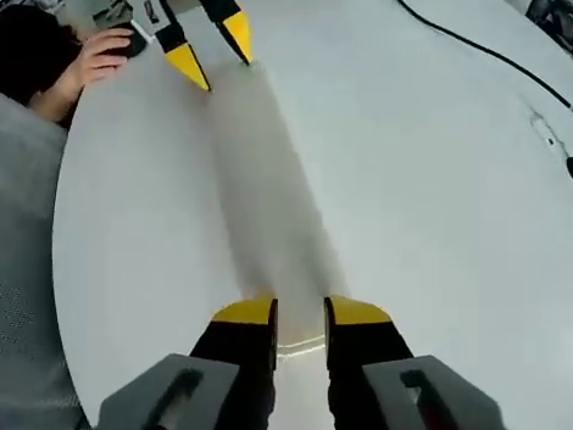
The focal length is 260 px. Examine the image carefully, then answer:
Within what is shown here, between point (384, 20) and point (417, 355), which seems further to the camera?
point (384, 20)

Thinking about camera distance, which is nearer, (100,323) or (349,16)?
(100,323)

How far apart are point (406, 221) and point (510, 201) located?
0.377 ft

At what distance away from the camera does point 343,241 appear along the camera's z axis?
0.173 metres

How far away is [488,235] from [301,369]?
17.2cm

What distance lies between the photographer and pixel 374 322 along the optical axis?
8.8 cm

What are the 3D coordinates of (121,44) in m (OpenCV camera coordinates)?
(-0.262, -0.253, 0.272)

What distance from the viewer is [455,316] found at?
144 mm

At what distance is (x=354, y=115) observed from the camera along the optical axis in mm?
213

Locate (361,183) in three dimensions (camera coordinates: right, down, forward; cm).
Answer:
(5.6, -2.3, 18.8)

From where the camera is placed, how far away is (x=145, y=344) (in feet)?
0.509

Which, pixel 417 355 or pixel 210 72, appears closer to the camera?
pixel 417 355

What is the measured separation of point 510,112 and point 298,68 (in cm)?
26.5

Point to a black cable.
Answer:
[490,51]

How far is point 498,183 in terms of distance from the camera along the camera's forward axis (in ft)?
0.575

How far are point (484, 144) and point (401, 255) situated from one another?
5.93 inches

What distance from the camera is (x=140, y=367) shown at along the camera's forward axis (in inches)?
5.83

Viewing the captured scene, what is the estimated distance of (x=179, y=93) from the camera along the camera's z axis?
0.807 ft
